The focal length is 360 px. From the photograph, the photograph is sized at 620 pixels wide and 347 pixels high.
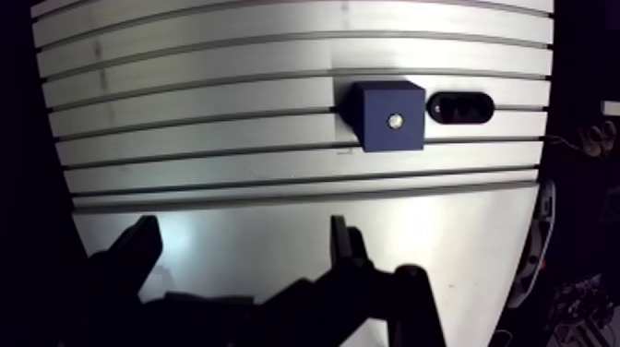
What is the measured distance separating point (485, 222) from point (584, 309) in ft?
6.99

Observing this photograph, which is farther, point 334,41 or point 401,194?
point 401,194

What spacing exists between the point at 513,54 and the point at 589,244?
2.18 m

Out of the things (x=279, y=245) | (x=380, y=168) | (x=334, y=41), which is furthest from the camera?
(x=279, y=245)

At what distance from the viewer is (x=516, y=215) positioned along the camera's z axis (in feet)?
1.72

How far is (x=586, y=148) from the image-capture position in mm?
1458

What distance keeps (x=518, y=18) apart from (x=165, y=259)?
66.5 cm

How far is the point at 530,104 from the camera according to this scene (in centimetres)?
45.7

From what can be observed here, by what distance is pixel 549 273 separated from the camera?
6.114 ft

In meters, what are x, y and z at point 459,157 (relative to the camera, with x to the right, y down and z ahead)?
(0.229, -0.039, 0.493)

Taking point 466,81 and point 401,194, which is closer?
point 466,81

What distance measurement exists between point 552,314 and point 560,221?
668 mm

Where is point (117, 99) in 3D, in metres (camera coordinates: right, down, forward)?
(-0.272, -0.121, 0.447)

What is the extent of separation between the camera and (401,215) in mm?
519

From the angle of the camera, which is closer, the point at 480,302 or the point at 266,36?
the point at 266,36

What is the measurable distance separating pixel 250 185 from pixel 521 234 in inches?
18.60

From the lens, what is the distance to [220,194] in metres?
0.51

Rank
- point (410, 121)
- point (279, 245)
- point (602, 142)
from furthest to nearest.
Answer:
point (602, 142) > point (279, 245) > point (410, 121)

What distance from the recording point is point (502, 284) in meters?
0.59

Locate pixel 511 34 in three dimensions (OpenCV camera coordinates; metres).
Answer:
(0.295, -0.214, 0.414)

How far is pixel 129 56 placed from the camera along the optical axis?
42.4 cm

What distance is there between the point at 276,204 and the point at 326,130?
127mm

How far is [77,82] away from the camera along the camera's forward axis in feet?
1.41
